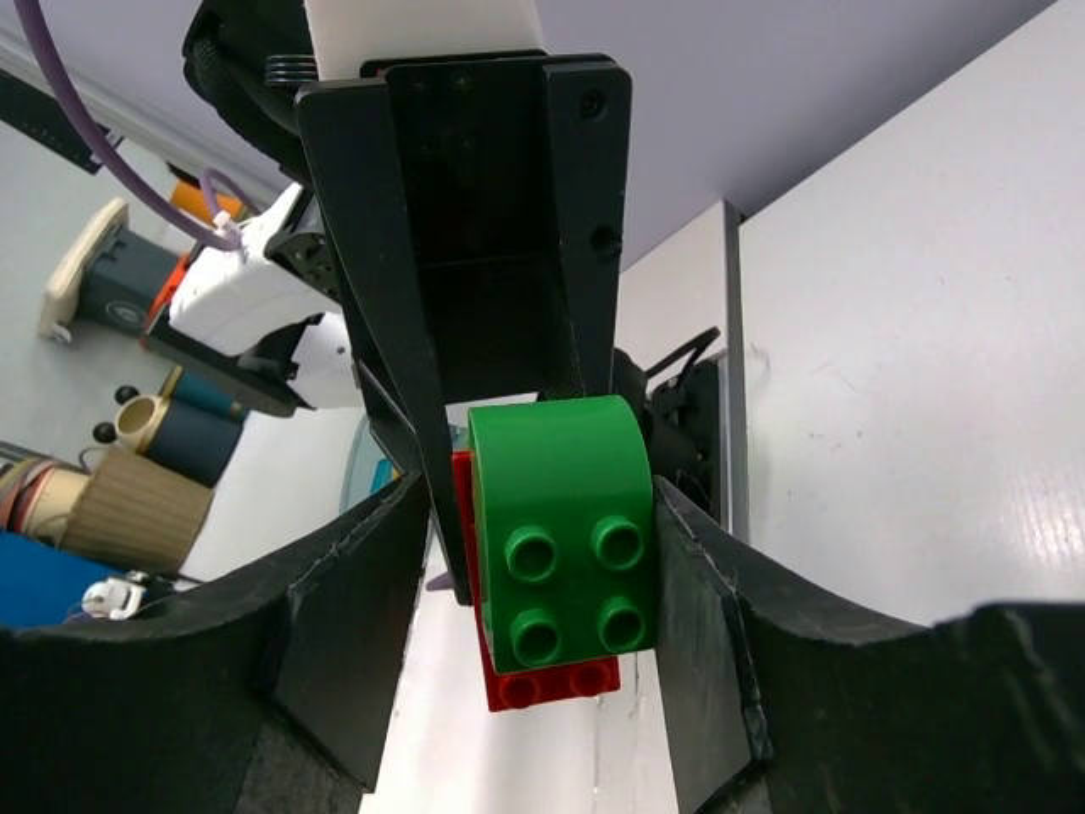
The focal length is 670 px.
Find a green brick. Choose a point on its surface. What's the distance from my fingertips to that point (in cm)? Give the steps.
Where the fingertips would meet: pixel (531, 486), depth ≈ 14.9 cm
Green brick: pixel (563, 475), depth ≈ 12.3 cm
Forward = object depth - fingertip depth = 12.3 - 14.9 = -2.6 cm
Right of the fingertips ≈ 0.7 cm
Down from the fingertips ≈ -0.5 cm
Total distance = sqrt(forward^2 + right^2 + down^2) = sqrt((-2.6)^2 + 0.7^2 + (-0.5)^2) = 2.7 cm
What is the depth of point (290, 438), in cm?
175.8
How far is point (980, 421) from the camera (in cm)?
36.3
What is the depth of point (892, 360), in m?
0.427
